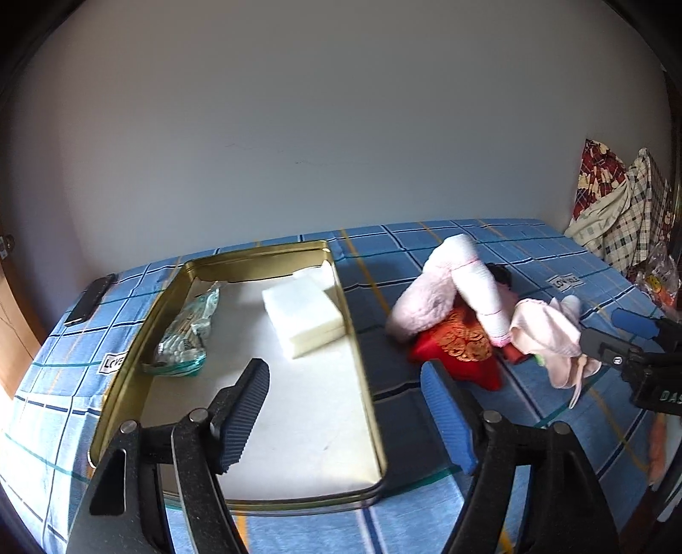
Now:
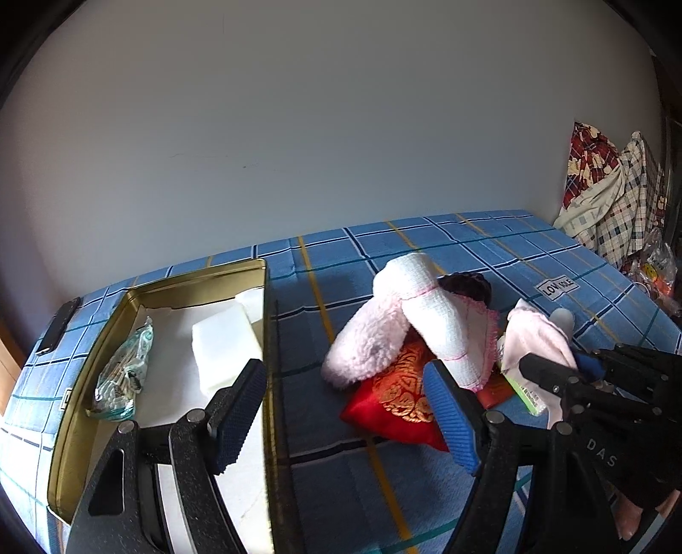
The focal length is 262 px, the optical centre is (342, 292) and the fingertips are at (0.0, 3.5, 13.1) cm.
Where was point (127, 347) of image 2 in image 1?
[193, 308]
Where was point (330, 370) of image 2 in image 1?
[396, 325]
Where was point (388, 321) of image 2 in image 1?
[443, 284]
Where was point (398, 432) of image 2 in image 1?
[454, 369]
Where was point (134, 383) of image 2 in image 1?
[199, 341]
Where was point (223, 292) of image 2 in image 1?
[281, 269]
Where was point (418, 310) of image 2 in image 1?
[467, 275]
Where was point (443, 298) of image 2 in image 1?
[485, 266]
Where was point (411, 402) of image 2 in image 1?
[463, 346]
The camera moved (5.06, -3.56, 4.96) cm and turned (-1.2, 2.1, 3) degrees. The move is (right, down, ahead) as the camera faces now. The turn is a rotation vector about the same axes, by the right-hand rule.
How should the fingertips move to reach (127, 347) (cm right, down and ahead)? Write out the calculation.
In image 1: (193, 308)
Lens distortion: too large to triangulate
Depth ≈ 19.7 cm
Right of the camera ≈ -22.0 cm
Down from the camera ≈ 5.7 cm
From the fingertips = (right, down, depth) − fingertips = (-22.0, 5.7, 19.7) − (0.0, 3.5, 13.1) = (-22.0, 2.2, 6.6) cm
If I closed now, would that point be between the fingertips? no
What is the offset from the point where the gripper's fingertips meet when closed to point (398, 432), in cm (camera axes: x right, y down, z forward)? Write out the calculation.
In image 1: (454, 369)
Lens distortion: too large to triangulate
Depth ≈ 14.5 cm
Right of the camera ≈ 3.6 cm
Down from the camera ≈ 8.8 cm
From the fingertips = (right, down, depth) − fingertips = (3.6, 8.8, 14.5) − (0.0, 3.5, 13.1) = (3.6, 5.3, 1.4) cm
If I closed now, would that point be between the fingertips? no
